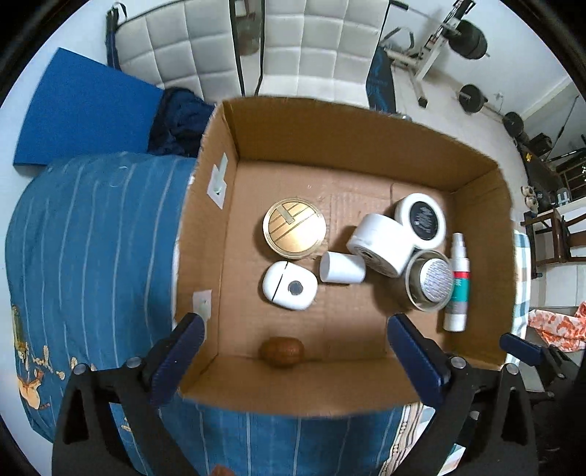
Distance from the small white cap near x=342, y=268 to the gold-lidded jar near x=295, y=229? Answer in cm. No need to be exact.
about 6 cm

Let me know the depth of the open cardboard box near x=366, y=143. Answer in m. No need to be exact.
about 0.22 m

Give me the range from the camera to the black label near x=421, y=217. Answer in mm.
about 244 mm

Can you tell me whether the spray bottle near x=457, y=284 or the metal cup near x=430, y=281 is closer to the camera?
the metal cup

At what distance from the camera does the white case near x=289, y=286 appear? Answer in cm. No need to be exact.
about 23 cm

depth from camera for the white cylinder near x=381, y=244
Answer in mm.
about 206 mm

